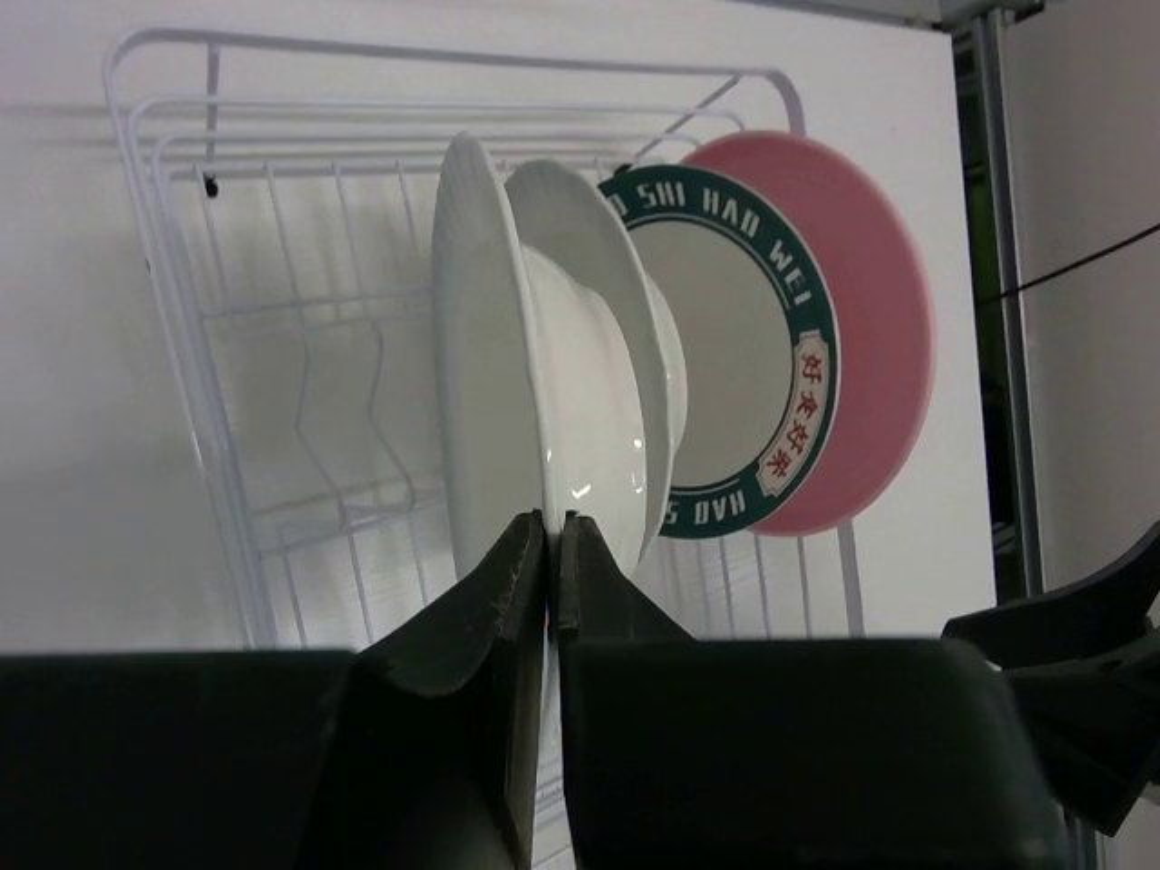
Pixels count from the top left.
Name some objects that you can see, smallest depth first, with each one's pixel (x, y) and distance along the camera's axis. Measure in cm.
pink plate: [870, 263], 28.9 cm
white wire dish rack: [281, 189], 33.7 cm

